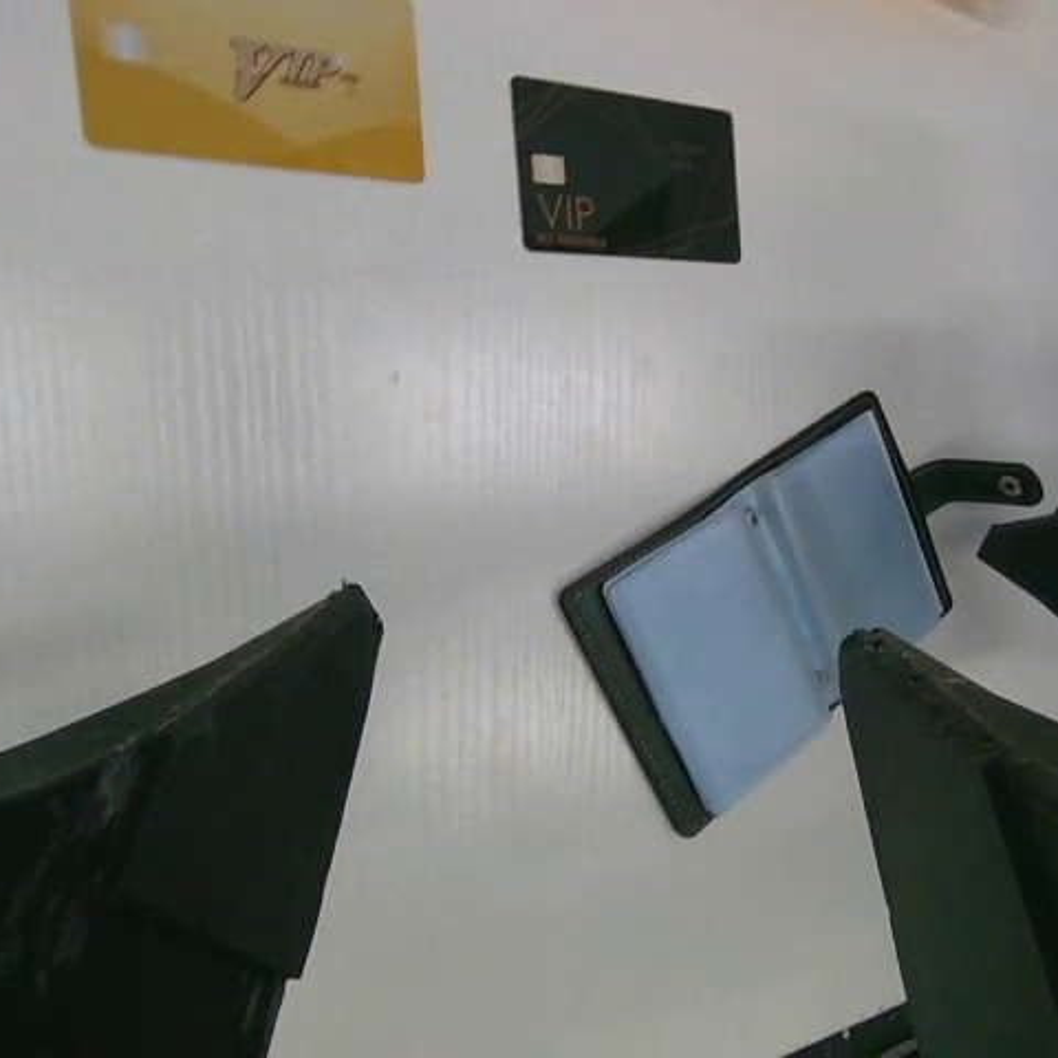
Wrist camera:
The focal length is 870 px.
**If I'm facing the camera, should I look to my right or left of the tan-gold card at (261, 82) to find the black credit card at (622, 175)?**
left

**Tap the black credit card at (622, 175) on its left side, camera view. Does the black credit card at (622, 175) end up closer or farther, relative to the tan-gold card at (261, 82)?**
farther

